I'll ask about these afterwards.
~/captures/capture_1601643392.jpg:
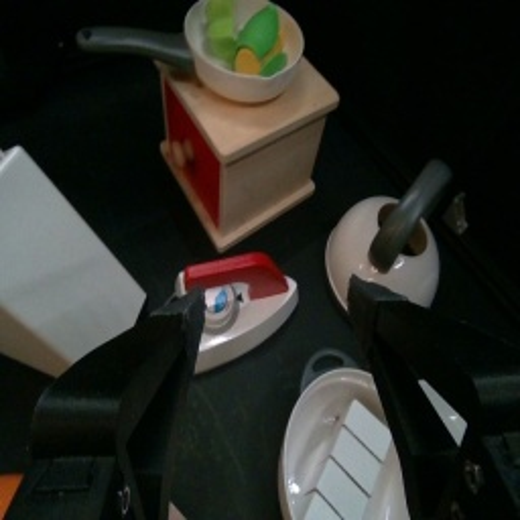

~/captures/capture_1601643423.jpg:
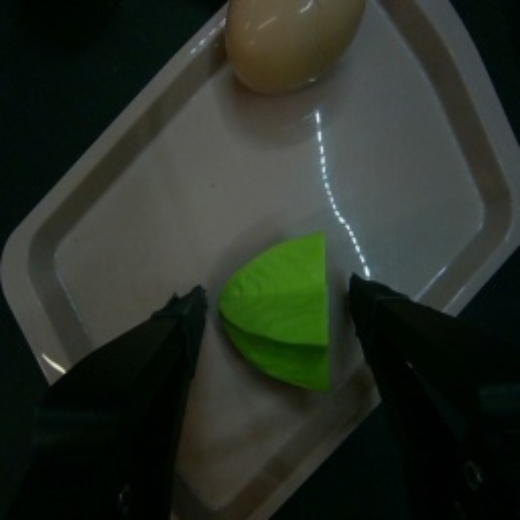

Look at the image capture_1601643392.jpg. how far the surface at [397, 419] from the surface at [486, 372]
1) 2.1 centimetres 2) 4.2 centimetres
2
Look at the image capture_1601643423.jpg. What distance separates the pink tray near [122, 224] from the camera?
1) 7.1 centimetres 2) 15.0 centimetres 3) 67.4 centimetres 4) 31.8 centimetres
2
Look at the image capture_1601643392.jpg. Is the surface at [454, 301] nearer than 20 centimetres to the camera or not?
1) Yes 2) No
2
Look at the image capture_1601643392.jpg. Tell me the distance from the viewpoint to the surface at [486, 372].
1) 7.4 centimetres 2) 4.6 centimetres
1
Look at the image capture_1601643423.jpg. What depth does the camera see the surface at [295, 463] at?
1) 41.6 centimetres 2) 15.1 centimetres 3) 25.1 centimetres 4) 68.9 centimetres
2
